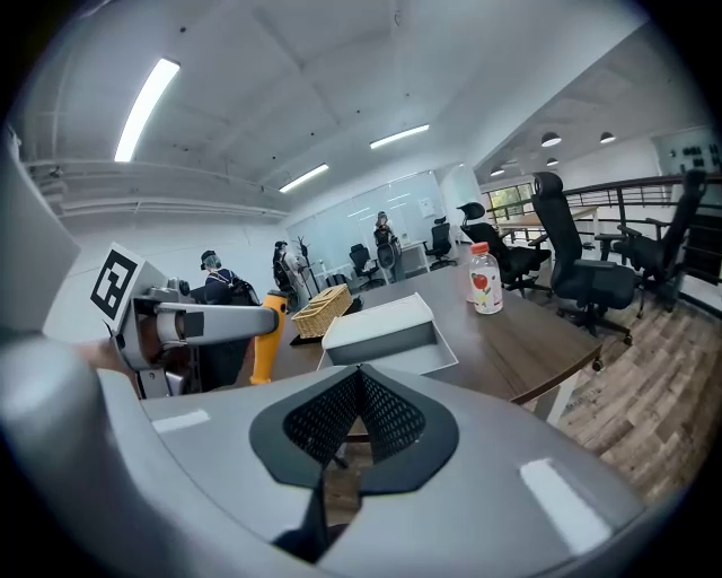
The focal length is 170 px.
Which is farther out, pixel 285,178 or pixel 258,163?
Pixel 285,178
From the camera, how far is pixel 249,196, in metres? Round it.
3.5 metres
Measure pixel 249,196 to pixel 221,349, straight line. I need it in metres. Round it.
4.8 metres
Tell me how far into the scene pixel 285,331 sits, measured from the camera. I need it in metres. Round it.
0.8 metres
